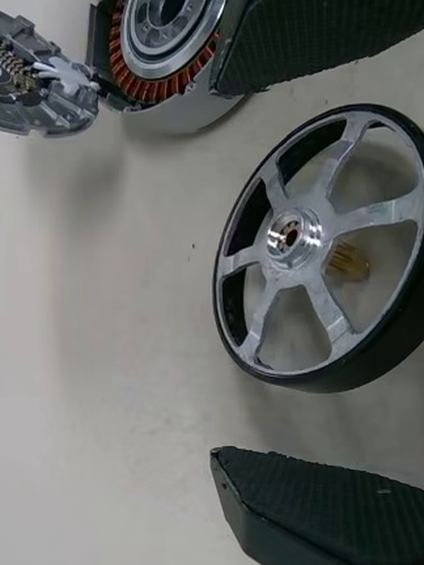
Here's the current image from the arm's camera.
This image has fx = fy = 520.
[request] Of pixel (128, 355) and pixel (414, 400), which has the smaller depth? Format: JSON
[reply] {"result": "pixel (414, 400)"}
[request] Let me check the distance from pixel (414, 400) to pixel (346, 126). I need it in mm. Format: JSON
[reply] {"result_mm": 81}
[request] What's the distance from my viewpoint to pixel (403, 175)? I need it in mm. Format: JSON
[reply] {"result_mm": 158}
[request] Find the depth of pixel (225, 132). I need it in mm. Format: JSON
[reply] {"result_mm": 208}
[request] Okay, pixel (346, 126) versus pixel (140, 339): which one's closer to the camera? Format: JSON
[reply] {"result": "pixel (346, 126)"}
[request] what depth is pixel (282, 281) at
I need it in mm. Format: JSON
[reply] {"result_mm": 151}
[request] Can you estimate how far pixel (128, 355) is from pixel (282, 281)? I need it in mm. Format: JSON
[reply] {"result_mm": 97}
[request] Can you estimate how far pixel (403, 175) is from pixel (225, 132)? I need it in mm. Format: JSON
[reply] {"result_mm": 77}
